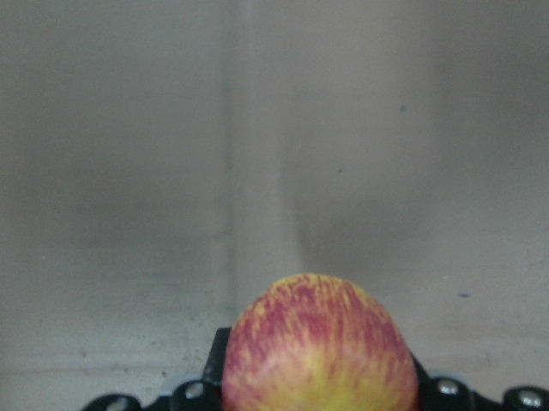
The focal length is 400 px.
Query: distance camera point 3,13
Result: 23.1 cm
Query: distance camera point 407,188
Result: 24.5 cm
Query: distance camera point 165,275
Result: 24.7 cm
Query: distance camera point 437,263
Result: 25.0 cm
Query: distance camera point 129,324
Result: 24.9 cm
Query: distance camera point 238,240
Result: 24.6 cm
